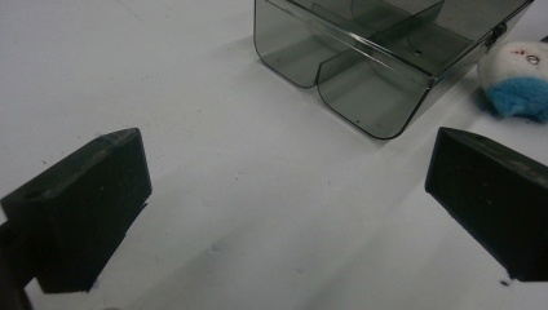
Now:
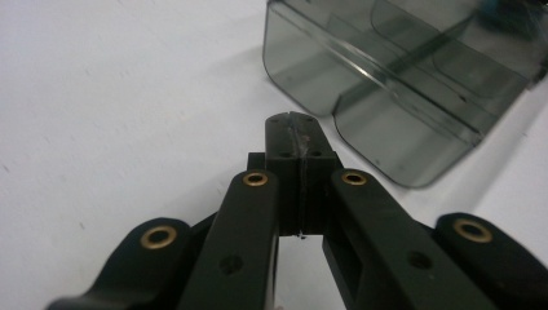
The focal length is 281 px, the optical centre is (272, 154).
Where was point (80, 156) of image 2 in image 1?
hidden
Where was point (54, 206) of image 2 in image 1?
hidden
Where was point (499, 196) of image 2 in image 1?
hidden
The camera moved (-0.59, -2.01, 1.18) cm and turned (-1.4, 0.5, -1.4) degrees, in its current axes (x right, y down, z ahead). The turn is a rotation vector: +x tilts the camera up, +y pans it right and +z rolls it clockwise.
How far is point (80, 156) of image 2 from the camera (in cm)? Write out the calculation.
In image 1: hidden, so can't triangulate
Depth by eye ~ 12.9 cm
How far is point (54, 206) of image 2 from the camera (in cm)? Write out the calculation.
In image 1: hidden, so can't triangulate
Depth by eye ~ 11.4 cm
